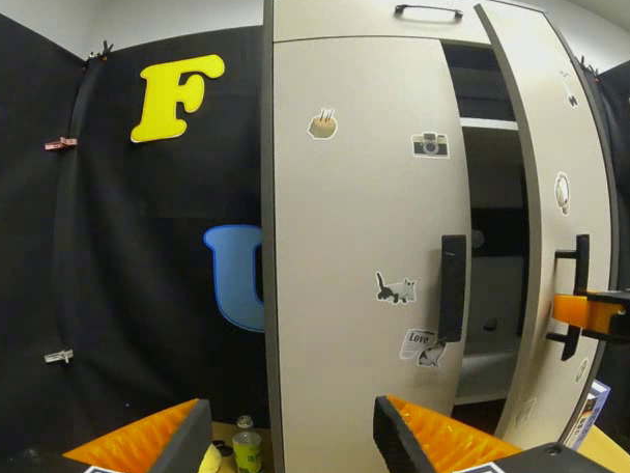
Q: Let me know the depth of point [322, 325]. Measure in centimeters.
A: ~41 cm
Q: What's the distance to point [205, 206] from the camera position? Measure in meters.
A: ~0.80 m
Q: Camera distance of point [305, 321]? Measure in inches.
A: ~16 in
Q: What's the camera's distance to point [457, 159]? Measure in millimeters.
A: ~395 mm
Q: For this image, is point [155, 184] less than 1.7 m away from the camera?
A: yes
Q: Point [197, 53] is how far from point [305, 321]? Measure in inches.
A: ~35 in
